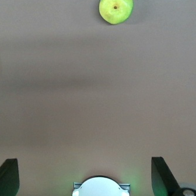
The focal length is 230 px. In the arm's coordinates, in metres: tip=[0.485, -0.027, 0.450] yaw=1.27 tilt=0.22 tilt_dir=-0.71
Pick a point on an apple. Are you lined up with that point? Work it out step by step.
Apple: pixel (116, 5)
Spot straight below the gripper: (109, 48)
Offset right in the picture: about 0.018 m
Offset up in the picture: about 0.108 m
Picture right, in the arm's axes = (cos(yaw), sin(yaw)) = (cos(1.27), sin(1.27)) = (0.296, 0.955)
Picture up, in the arm's axes = (-sin(yaw), cos(yaw)) = (-0.955, 0.296)
Move = offset right * picture right + offset up * picture up = 0.018 * (0.296, 0.955) + 0.108 * (-0.955, 0.296) = (-0.098, 0.049) m
Goal = tip + move = (0.485, -0.027) + (-0.098, 0.049) = (0.387, 0.022) m
Distance to move = sqrt((-0.098)^2 + 0.049^2) = 0.110 m
Lined up (within 0.02 m)? 0.110 >= 0.02, so no
